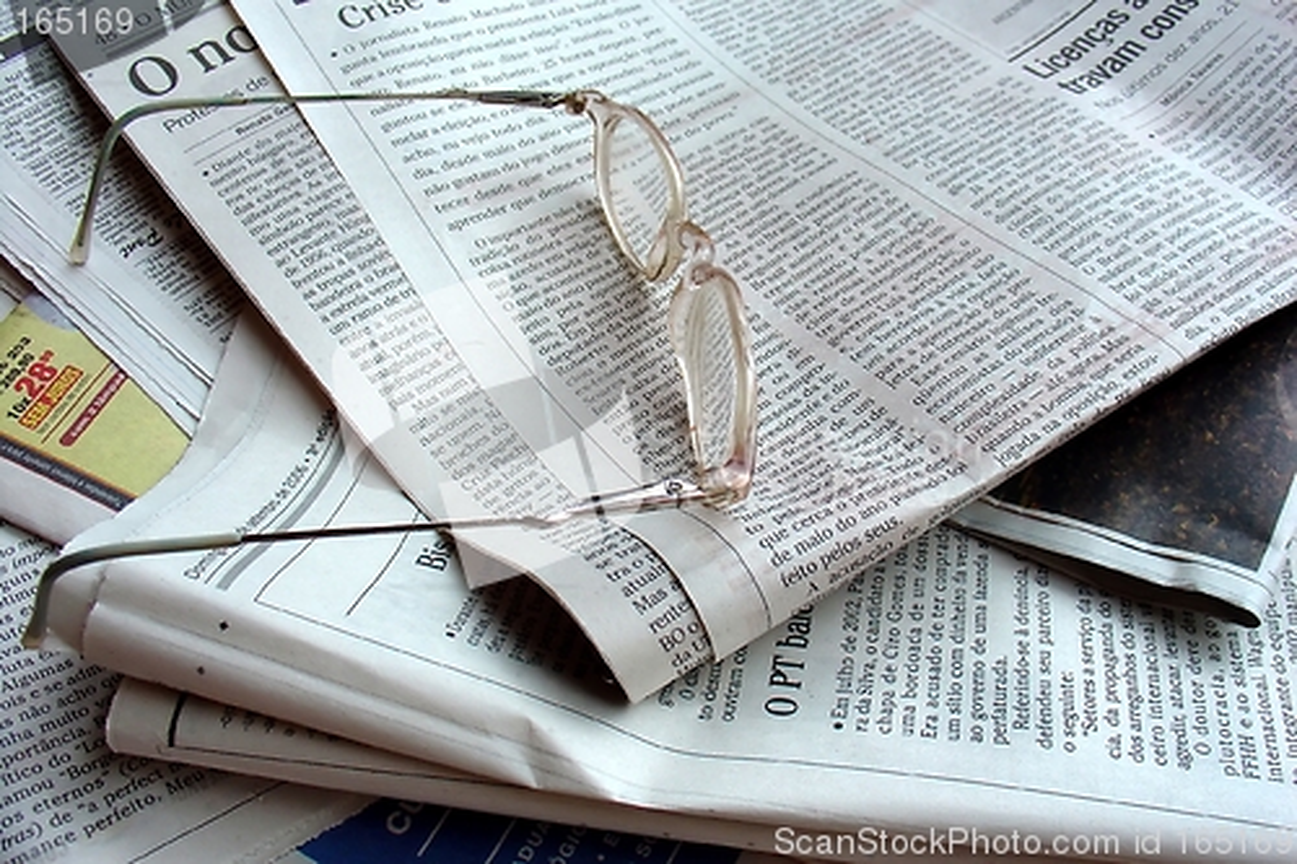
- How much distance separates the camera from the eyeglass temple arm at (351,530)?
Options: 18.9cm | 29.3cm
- 29.3cm
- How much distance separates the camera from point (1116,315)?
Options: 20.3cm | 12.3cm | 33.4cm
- 33.4cm
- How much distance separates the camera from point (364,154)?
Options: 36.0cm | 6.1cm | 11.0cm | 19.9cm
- 36.0cm
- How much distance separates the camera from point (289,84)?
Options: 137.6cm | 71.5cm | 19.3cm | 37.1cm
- 37.1cm
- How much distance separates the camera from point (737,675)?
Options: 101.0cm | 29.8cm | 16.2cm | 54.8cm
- 29.8cm
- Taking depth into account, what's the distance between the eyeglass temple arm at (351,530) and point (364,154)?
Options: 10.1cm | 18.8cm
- 10.1cm
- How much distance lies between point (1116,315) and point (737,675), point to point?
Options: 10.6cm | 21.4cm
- 10.6cm
